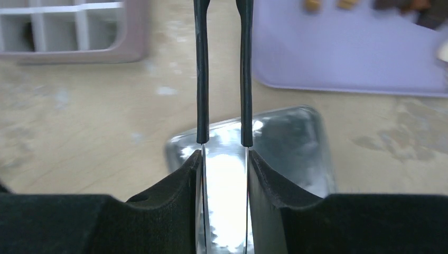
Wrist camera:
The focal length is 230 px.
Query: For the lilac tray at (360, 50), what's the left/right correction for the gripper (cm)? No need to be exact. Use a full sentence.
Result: The TCP must translate sideways to align with the lilac tray at (360, 50), by 15 centimetres right.
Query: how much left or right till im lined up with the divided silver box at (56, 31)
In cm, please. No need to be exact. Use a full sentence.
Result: Taken left-right from the claw, the divided silver box at (56, 31) is located 18 centimetres left.
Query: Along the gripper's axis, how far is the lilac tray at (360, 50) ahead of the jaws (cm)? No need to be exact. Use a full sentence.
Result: Along the tool axis, the lilac tray at (360, 50) sits beyond the tool tip by 15 centimetres.
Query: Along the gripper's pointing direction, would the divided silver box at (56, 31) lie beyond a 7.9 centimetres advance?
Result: yes
